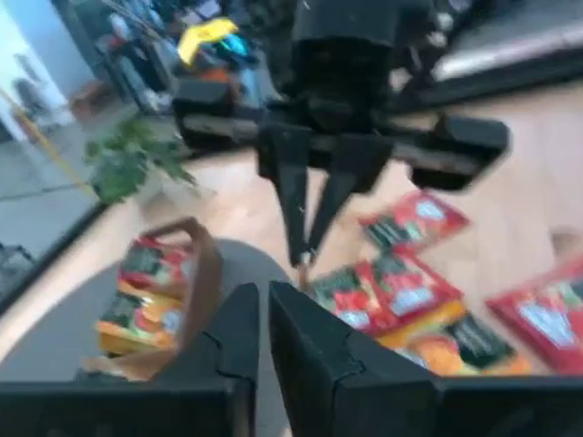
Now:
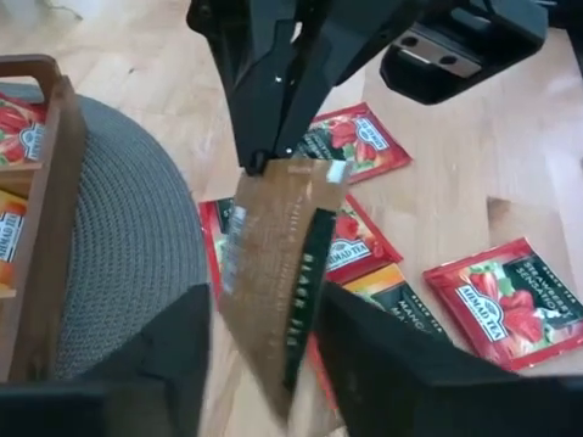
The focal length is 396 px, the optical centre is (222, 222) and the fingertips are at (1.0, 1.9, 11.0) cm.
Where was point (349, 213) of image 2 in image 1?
[414, 271]
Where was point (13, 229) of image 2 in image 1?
[176, 316]
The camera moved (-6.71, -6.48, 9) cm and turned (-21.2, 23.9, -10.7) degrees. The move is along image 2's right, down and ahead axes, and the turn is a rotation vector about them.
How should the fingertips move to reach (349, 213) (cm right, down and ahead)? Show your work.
Match in image 1: (414, 271)
Lens distortion: small
With the camera's turn undone = (414, 271) rotated by (21.2, -23.9, 10.7) degrees = (238, 141)
Shift in x = 238 - 349 = -111 px
Pixels from centre = 238 - 222 = 16 px
Depth = (focal length · move right - pixels from centre · move ahead) / shift = (396 · (-6.71) - 16 · 9) / (-111) = (-2657.16 - 144) / (-111) = -2801.16 / (-111) = 25.2 cm
Right of the camera = (x - centre x) · depth / focal length = (349 - 222) · 25.2 / 396 = 8.1 cm
Down from the camera = (y - centre y) · depth / focal length = (213 - 222) · 25.2 / 396 = -0.6 cm
Offset = (right, down, depth) - fingertips = (8.1, -0.6, 25.2) - (1.0, 1.9, 11.0) = (7.1, -2.5, 14.2) cm
Between the fingers? no
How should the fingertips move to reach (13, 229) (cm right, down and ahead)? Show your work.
Match in image 1: (176, 316)
Lens distortion: small
With the camera's turn undone = (176, 316) rotated by (21.2, -23.9, 10.7) degrees = (-16, 140)
Shift in y = 140 - 229 = -89 px
Pixels from centre = 140 - 222 = -82 px
Depth = (focal length · move down - pixels from centre · move ahead) / shift = (396 · (-6.48) - (-82) · 9) / (-89) = (-2566.08 - (-738)) / (-89) = -1828.08 / (-89) = 20.5 cm
Right of the camera = (x - centre x) · depth / focal length = (13 - 222) · 20.5 / 396 = -10.8 cm
Down from the camera = (y - centre y) · depth / focal length = (229 - 222) · 20.5 / 396 = 0.4 cm
Offset = (right, down, depth) - fingertips = (-10.8, 0.4, 20.5) - (1.0, 1.9, 11.0) = (-11.8, -1.5, 9.5) cm
Between the fingers? no
